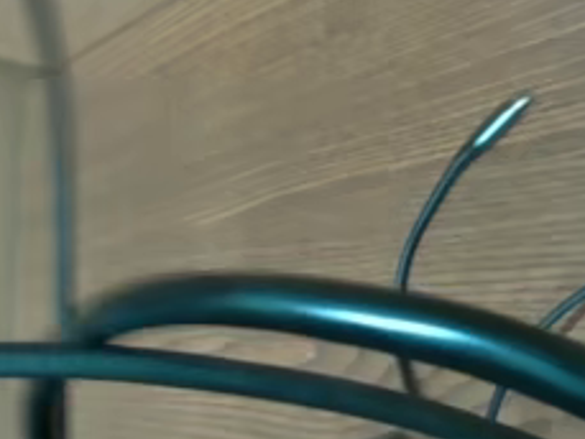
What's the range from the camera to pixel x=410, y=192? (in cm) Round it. About 42 cm.
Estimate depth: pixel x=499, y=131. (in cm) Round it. About 38 cm.
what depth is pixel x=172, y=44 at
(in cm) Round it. About 63 cm.
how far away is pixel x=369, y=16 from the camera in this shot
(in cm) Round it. About 46 cm.
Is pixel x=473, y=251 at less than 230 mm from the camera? No.
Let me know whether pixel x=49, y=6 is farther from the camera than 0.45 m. Yes.
